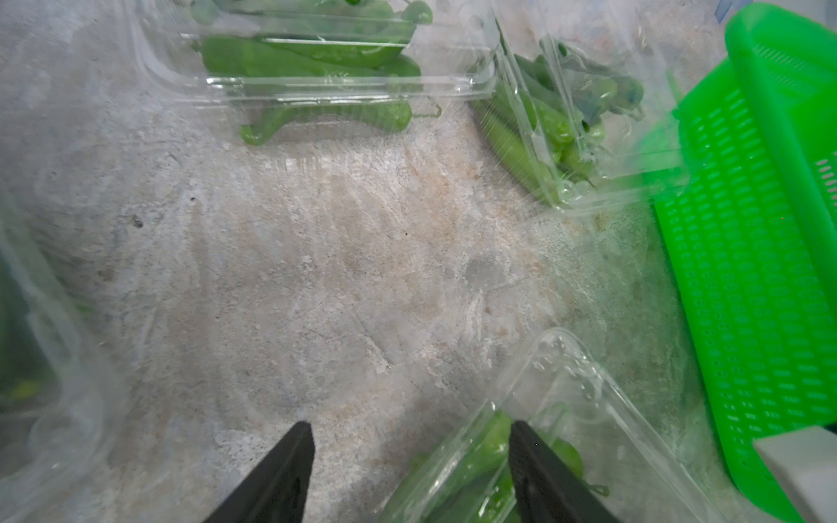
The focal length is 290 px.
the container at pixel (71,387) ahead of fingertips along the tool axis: 28 millimeters
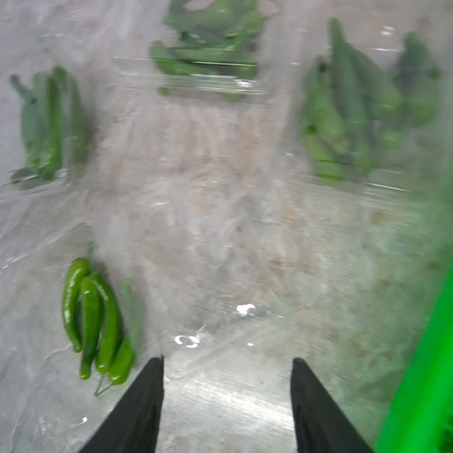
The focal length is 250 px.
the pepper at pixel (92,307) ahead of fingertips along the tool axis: 151 millimeters
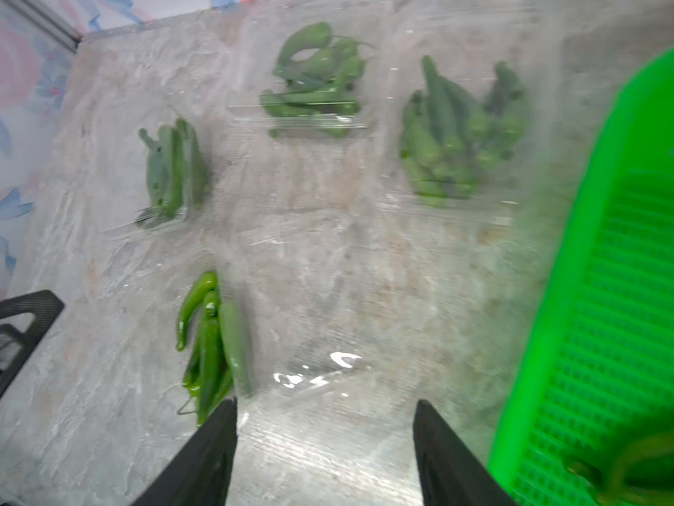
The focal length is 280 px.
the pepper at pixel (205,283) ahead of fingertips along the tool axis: 220 millimeters
